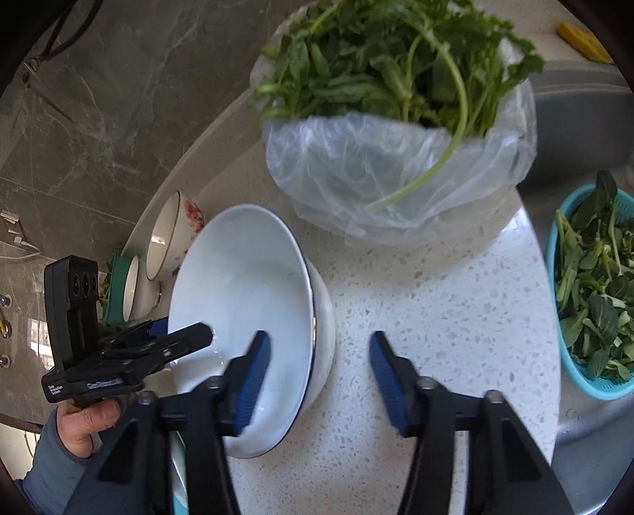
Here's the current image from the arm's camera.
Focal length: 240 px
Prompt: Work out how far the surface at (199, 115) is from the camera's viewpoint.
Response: Approximately 0.225 m.

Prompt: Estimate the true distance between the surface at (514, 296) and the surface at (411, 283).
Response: Around 0.060 m.

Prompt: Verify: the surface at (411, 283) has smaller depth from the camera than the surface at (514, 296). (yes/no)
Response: no

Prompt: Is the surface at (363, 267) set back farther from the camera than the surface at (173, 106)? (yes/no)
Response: no

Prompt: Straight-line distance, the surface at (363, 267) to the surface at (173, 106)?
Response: Around 0.287 m.

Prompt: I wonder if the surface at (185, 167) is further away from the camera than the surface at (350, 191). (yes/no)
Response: yes

